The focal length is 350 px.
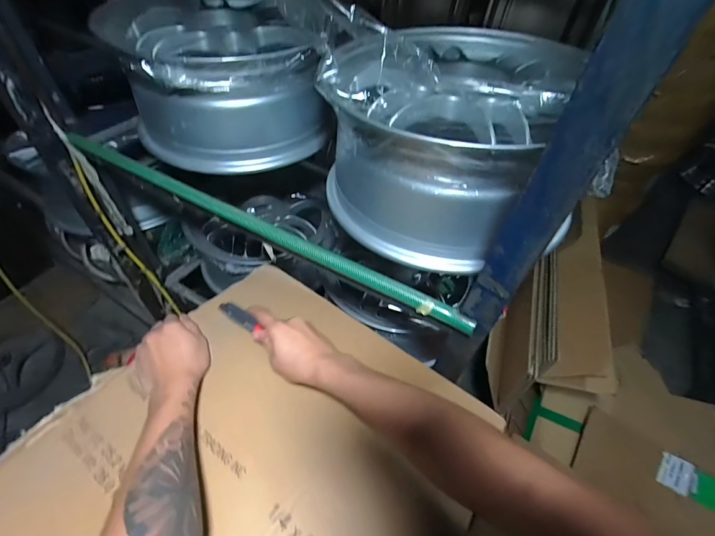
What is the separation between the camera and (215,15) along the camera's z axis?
0.76m

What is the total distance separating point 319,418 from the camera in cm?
46.2

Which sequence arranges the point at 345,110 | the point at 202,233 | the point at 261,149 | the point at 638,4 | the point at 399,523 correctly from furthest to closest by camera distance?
the point at 202,233 → the point at 261,149 → the point at 345,110 → the point at 399,523 → the point at 638,4

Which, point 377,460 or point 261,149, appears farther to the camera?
point 261,149

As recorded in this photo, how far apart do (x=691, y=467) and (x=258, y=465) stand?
1702 millimetres

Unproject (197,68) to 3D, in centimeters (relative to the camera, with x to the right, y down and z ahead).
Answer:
(-26.8, -33.3, 58.6)

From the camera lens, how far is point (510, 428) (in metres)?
1.38

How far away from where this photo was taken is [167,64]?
572mm

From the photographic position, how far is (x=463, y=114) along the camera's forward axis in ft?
1.62

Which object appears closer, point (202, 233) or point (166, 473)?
point (166, 473)

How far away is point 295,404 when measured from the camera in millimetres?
480

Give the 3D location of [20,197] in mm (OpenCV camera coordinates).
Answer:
(-1807, -379, 1878)

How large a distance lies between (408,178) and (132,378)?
18.62 inches

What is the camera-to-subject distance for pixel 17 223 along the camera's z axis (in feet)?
6.32

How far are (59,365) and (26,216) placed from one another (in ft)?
3.01

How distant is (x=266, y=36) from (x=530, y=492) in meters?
0.82

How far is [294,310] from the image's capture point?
0.57 m

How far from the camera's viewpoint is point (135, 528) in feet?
0.97

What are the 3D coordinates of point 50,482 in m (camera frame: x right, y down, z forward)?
(-0.363, 0.254, 0.413)

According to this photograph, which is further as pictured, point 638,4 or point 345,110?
point 345,110

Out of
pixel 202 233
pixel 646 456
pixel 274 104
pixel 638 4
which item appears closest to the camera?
pixel 638 4

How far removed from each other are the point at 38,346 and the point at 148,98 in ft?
6.05

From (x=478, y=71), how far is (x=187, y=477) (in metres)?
0.67
